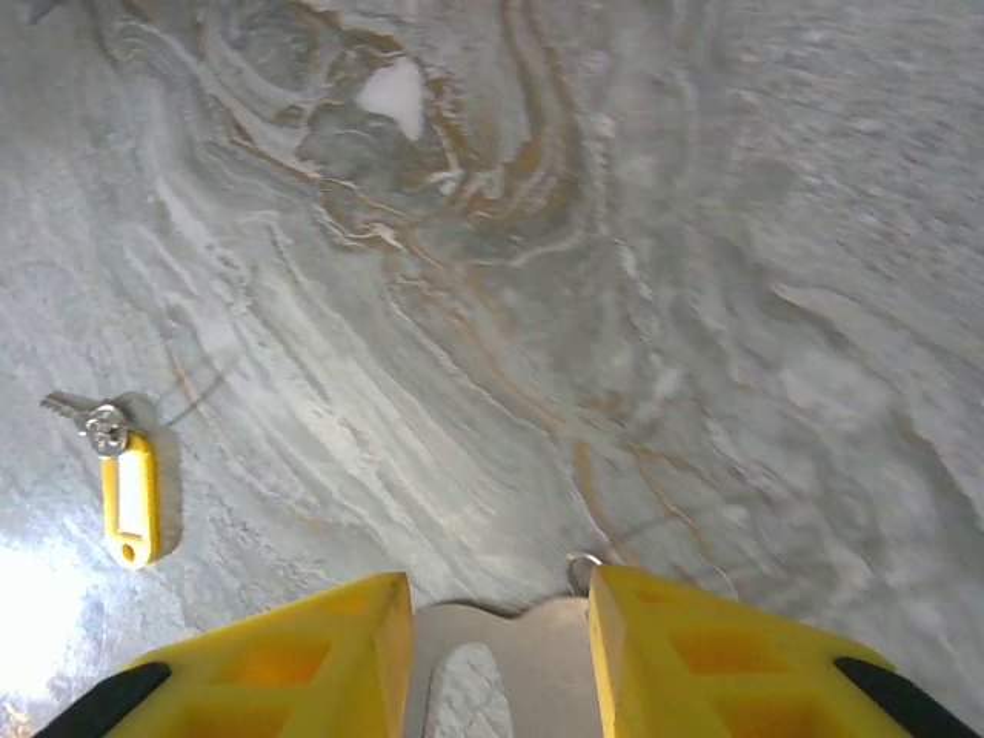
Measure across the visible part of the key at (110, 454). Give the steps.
True span: about 5.9 cm
Edges: (84, 398), (156, 553)
Span in pixels = sqrt((156 - 84)^2 + (553 - 398)^2) = 171 px
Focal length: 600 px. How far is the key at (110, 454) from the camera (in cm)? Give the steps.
Depth = focal length * true span / span in pixels = 600 * 5.9 / 171 = 20.7 cm
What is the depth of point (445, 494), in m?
0.170
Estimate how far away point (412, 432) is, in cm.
17.1
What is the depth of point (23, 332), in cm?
21.1
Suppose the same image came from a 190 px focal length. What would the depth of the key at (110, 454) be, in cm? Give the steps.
Depth = focal length * true span / span in pixels = 190 * 5.9 / 171 = 6.6 cm
